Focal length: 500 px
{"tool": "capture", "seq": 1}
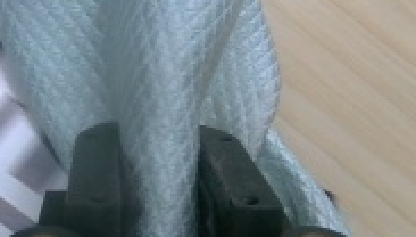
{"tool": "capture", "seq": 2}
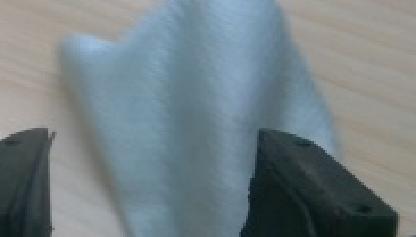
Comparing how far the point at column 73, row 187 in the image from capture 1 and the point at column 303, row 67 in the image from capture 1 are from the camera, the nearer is the point at column 73, row 187 in the image from capture 1.
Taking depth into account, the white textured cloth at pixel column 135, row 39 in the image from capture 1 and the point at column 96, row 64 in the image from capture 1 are 0.01m apart.
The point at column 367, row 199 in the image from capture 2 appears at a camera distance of 0.08m.
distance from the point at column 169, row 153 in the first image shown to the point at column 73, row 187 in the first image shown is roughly 0.02m
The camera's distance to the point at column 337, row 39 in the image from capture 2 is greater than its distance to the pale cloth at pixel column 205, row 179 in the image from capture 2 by 0.07m.
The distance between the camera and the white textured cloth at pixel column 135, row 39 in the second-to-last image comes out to 0.08m.
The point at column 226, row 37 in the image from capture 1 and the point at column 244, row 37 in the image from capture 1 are 0.01m apart.
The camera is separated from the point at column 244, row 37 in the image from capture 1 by 0.10m.
